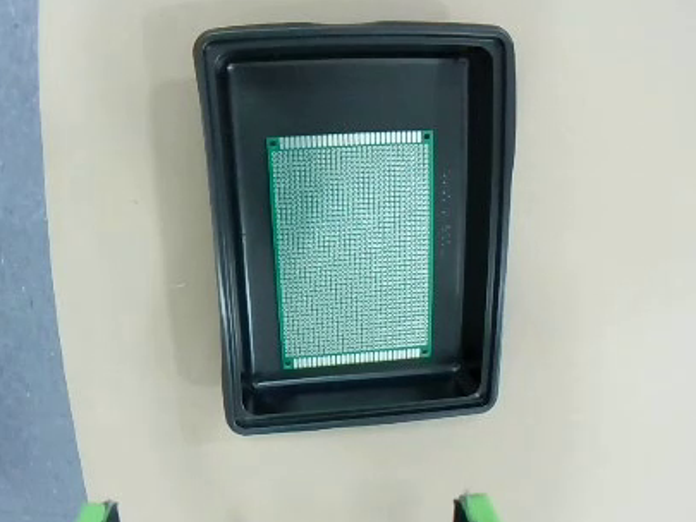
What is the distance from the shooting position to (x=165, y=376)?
312mm

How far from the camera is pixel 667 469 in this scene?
0.39 m

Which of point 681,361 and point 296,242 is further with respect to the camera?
point 681,361

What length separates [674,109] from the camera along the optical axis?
1.022 feet

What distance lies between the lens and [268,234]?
295 mm

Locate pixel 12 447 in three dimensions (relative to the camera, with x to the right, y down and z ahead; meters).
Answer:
(-0.770, 0.421, 1.231)

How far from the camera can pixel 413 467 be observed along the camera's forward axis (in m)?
0.35

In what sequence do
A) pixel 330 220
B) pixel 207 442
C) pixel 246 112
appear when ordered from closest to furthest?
pixel 246 112, pixel 330 220, pixel 207 442

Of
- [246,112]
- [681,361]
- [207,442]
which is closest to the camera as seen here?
[246,112]

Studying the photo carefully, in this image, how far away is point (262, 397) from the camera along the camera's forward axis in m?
0.31

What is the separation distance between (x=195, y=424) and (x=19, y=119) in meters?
0.97

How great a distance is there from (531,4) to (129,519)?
0.37 meters

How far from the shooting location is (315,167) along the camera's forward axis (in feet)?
0.95

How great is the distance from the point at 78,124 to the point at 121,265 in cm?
7.3

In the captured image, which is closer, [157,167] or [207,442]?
[157,167]

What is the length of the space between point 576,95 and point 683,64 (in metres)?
0.08

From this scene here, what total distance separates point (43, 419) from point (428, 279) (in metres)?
1.20

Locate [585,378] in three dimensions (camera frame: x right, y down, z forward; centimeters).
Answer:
(14.5, 6.8, 35.2)

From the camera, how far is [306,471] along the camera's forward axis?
0.34m

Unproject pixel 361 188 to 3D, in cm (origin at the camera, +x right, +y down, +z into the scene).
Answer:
(0.7, -3.5, 29.6)

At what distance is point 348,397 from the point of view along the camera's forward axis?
1.030 feet

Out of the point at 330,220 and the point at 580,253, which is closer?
the point at 330,220

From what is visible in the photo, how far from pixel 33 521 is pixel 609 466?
4.659 ft
